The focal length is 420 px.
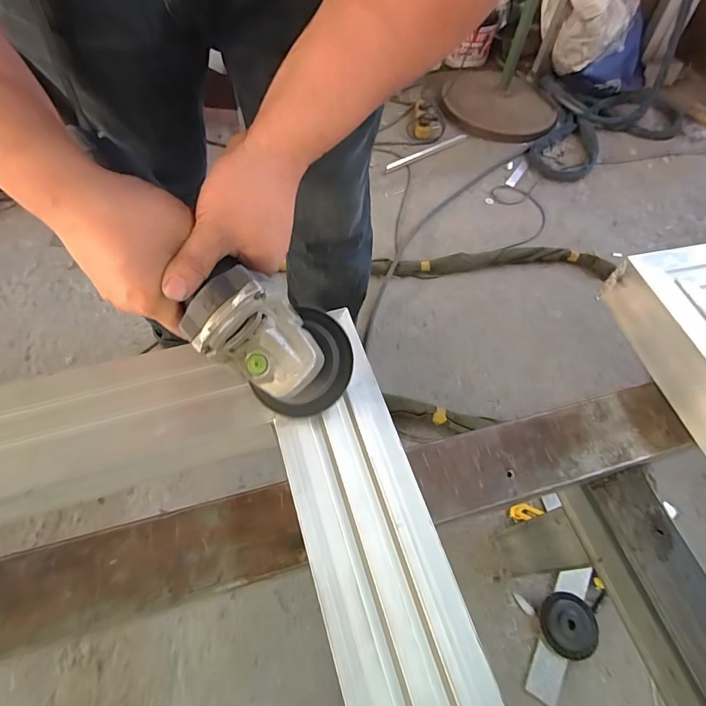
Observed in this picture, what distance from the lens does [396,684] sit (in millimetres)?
279

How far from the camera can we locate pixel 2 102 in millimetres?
234

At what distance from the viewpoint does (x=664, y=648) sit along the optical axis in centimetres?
45.1

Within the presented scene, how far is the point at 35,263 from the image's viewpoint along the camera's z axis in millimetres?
1070

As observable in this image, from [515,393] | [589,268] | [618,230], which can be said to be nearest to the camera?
[515,393]

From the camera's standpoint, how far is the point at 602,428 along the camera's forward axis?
46.5 cm

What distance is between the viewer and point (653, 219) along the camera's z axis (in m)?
1.316

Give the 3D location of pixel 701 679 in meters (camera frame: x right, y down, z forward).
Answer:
(0.350, 0.328, 0.419)

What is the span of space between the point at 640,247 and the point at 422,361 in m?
0.817

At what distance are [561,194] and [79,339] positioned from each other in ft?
4.743

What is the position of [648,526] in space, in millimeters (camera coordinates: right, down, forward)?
(348, 204, 492)

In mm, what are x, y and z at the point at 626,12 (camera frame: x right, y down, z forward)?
(950, -1184, 1451)

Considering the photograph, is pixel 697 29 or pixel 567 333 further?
pixel 697 29

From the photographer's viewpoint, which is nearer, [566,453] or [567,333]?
[566,453]

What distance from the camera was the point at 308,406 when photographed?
0.368 metres

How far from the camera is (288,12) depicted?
1.175 ft

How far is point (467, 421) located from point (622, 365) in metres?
0.444

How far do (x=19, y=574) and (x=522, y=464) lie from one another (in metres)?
0.470

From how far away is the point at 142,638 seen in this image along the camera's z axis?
2.247 feet

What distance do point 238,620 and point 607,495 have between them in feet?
1.982

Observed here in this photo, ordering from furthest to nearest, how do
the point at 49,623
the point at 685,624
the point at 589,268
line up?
the point at 589,268 → the point at 685,624 → the point at 49,623

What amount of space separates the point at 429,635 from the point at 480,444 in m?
0.197

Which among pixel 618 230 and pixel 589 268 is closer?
pixel 589 268
